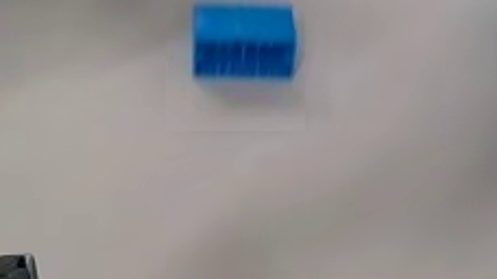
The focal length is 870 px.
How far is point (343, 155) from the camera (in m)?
0.253
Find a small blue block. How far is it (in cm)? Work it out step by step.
Position in the image: (245, 40)
Edge pixels: (195, 42), (297, 42)
Span in the image = 297 - 195 = 102 px
Actual span: about 3.1 cm
Depth = focal length * actual span / span in the image = 870 * 3.1 / 102 = 26.4 cm
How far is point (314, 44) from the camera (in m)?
0.289
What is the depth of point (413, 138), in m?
0.260
